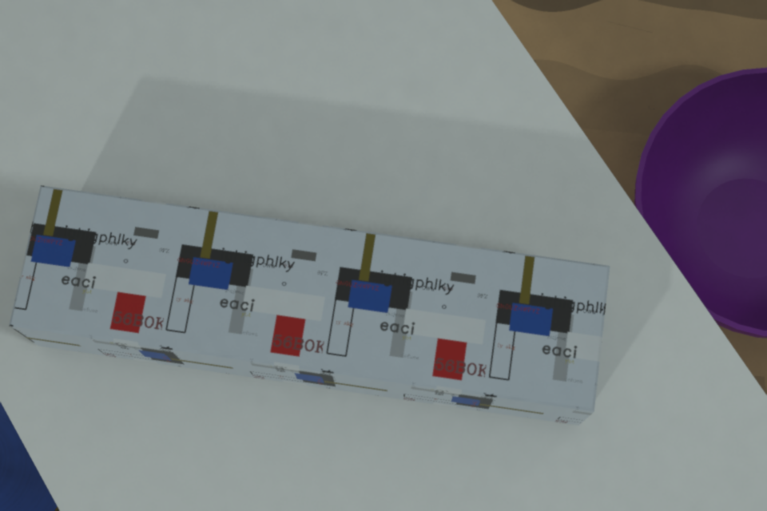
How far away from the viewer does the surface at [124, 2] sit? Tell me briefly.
Its depth is about 48.0 cm.
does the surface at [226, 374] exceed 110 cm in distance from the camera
no
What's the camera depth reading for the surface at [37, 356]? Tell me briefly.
44.7 cm.
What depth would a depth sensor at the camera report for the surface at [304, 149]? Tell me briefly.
Close to 46.5 cm.
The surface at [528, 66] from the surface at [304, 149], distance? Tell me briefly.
I'd say 8.7 cm.
